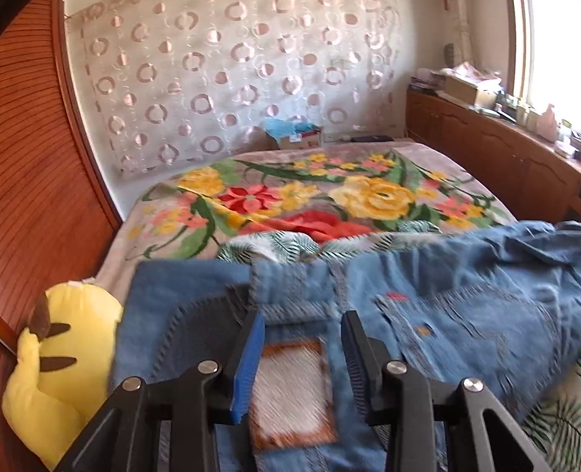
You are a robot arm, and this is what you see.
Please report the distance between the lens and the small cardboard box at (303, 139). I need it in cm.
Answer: About 157.9 centimetres
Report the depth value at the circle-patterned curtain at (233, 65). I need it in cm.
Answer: About 137.8 centimetres
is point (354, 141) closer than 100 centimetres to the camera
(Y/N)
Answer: N
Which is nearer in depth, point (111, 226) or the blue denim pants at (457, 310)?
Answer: The blue denim pants at (457, 310)
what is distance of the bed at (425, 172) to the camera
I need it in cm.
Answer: About 98.2 centimetres
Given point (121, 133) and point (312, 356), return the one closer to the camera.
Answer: Point (312, 356)
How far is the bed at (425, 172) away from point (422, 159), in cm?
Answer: About 14.1 centimetres
